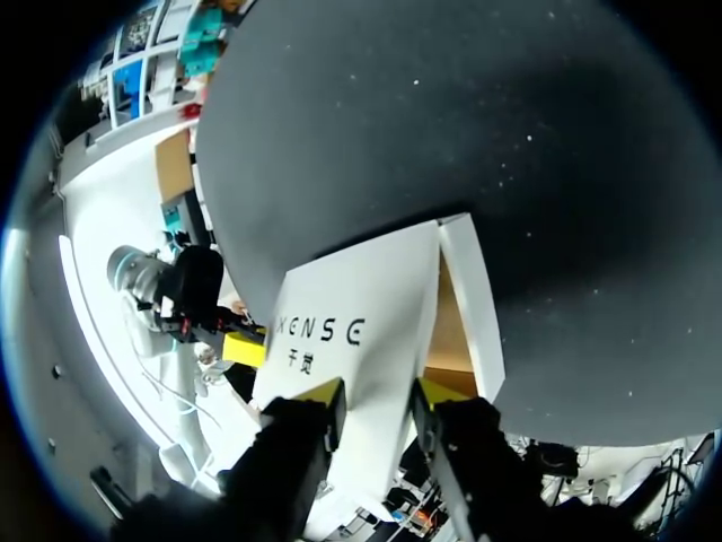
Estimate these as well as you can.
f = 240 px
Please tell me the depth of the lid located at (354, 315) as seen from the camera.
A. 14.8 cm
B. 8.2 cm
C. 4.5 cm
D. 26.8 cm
A
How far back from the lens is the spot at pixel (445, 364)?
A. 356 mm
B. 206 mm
B
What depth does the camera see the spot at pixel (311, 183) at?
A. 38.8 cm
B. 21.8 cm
B
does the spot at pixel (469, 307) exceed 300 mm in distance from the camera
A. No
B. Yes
A
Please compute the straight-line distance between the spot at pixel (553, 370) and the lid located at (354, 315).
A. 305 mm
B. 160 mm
B
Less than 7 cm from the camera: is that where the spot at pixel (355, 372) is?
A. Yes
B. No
B
